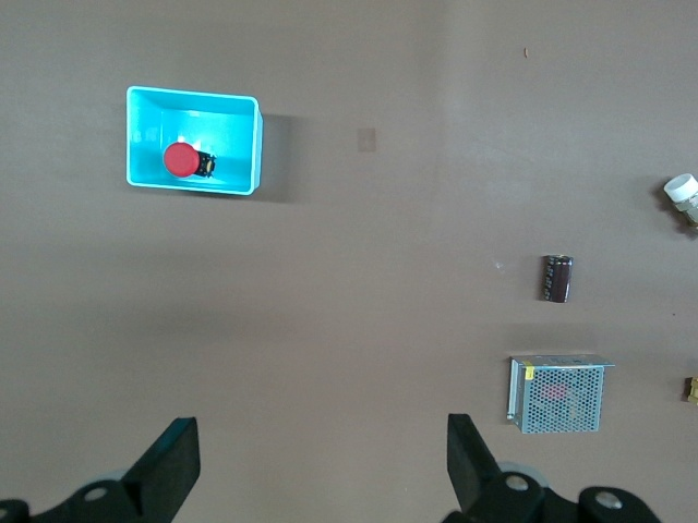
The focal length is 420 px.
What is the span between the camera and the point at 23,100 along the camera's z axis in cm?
52.3

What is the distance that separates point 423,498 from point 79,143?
69.3 cm

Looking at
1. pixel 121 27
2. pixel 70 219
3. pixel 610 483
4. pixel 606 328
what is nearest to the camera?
pixel 121 27

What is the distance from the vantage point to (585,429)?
588 mm

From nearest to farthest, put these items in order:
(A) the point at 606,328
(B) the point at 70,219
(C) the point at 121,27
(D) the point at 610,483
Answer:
(C) the point at 121,27, (B) the point at 70,219, (A) the point at 606,328, (D) the point at 610,483

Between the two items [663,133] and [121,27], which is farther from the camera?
[663,133]

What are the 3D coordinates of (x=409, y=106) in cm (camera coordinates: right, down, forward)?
(7.3, -20.5, 53.9)

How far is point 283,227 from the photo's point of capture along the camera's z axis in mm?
561

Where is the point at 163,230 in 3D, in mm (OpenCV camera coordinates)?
(-250, -47, 557)

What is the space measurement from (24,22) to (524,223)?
2.210ft

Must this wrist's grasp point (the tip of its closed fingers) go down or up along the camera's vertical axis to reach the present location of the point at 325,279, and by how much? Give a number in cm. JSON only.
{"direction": "up", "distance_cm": 4.4}

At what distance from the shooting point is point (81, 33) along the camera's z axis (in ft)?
1.681

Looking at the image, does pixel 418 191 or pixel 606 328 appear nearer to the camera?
pixel 418 191

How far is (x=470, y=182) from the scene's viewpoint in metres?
0.558

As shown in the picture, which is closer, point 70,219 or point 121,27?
point 121,27

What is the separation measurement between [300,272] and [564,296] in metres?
0.356

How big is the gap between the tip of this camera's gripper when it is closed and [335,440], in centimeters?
49.2

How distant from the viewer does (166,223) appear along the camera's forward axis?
555mm

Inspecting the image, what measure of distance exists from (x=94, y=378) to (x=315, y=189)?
40.9 centimetres

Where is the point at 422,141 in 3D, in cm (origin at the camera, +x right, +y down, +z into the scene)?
(9.1, -16.2, 54.7)

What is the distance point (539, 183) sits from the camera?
1.839ft

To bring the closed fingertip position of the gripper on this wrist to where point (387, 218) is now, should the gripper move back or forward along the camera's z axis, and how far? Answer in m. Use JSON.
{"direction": "forward", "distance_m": 0.399}

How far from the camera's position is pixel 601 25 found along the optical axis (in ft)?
1.731

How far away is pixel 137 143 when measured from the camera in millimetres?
486

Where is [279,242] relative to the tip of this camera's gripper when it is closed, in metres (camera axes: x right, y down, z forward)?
(-0.086, -0.094, 0.400)

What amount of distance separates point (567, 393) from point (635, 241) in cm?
23.0

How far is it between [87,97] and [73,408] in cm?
42.5
